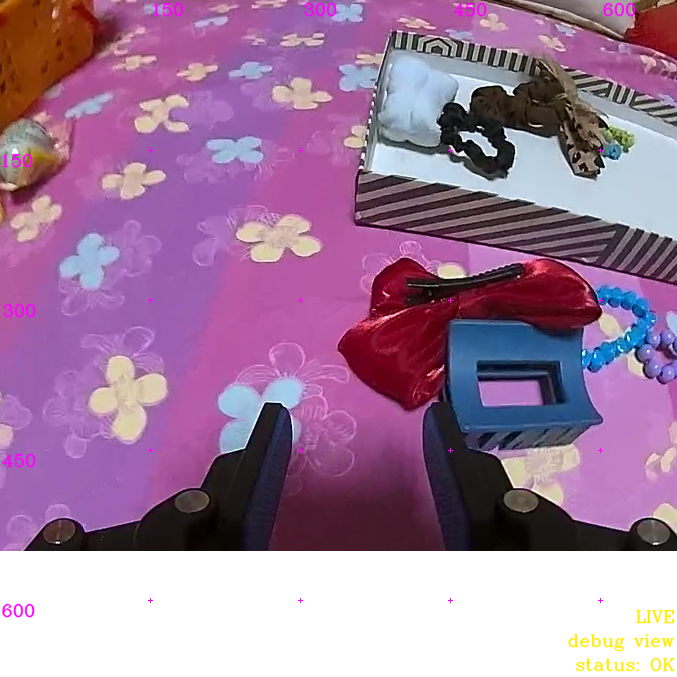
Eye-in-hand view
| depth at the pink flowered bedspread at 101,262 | 22.8 centimetres |
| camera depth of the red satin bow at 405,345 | 18.2 centimetres |
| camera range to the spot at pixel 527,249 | 24.0 centimetres |
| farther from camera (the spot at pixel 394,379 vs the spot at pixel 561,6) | The spot at pixel 561,6 |
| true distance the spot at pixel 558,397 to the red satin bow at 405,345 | 7.0 centimetres |
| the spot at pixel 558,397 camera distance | 17.0 centimetres |
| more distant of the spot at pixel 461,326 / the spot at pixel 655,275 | The spot at pixel 655,275 |
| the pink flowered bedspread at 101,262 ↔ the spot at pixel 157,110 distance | 14.5 centimetres |
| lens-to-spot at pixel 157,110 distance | 31.1 centimetres |
